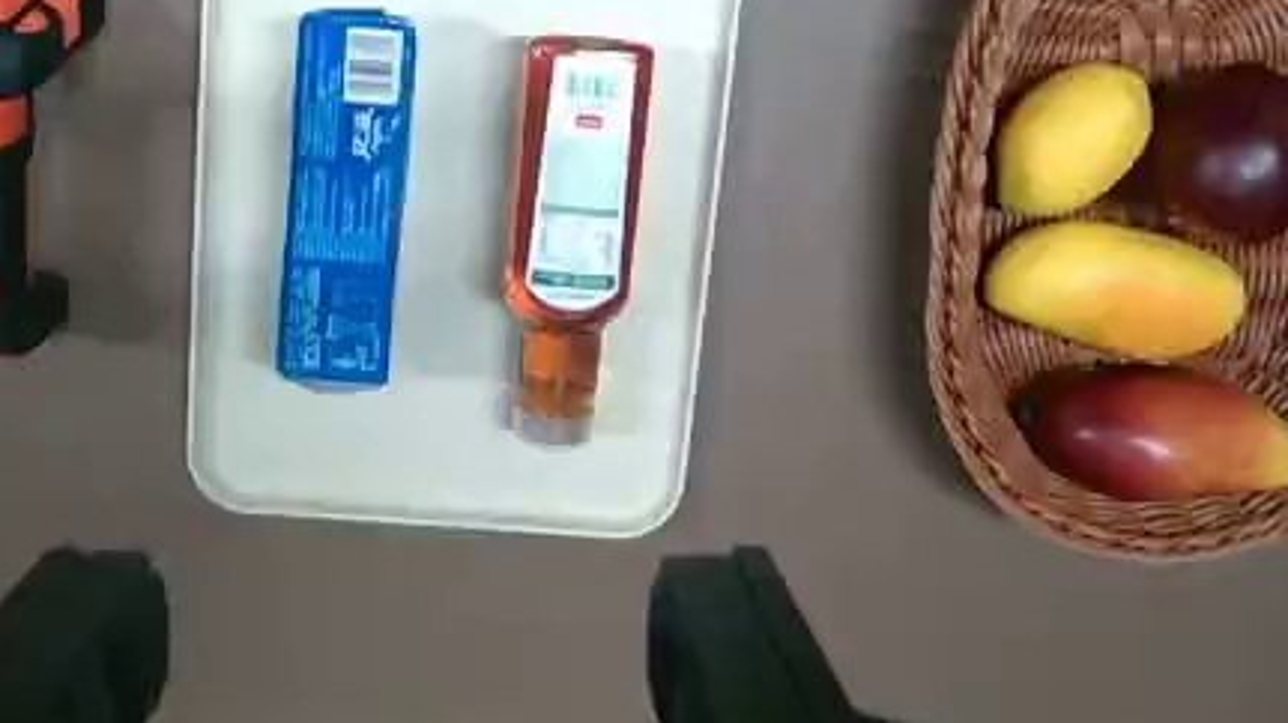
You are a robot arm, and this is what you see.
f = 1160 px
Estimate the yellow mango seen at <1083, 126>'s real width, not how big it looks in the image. 68 millimetres
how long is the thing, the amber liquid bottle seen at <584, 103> 196 millimetres
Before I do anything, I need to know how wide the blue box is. 54 millimetres
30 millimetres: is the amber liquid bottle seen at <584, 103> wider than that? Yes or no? yes
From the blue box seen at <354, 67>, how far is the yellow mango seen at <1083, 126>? 342 millimetres
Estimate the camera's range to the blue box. 527 millimetres
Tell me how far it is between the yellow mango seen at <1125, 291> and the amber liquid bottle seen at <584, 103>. 278 millimetres
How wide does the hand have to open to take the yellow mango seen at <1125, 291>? 61 millimetres
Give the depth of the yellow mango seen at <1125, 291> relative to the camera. 551 millimetres
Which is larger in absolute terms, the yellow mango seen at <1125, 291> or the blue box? the blue box
